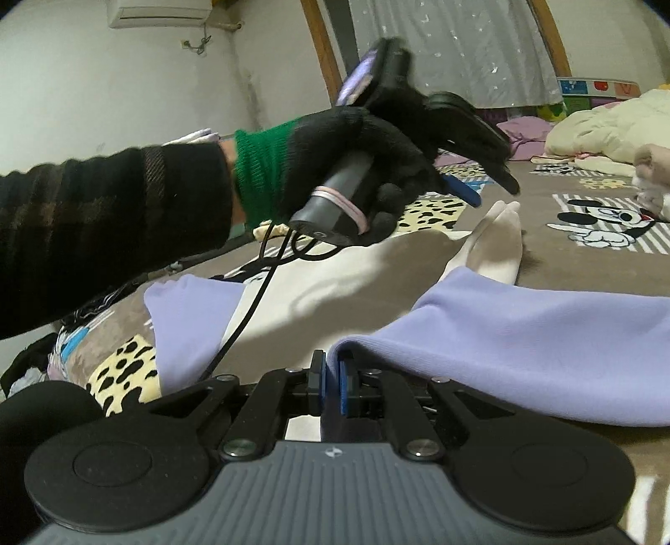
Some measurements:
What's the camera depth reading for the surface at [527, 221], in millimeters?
380 millimeters.
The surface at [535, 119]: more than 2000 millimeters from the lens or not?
Nope.
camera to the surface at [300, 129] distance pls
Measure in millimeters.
173 millimeters.
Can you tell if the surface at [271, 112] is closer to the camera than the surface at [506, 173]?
Nope.
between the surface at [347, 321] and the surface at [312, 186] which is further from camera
The surface at [347, 321].
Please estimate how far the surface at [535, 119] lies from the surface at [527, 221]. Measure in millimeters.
1198 millimeters.
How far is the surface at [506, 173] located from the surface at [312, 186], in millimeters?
167 millimeters.
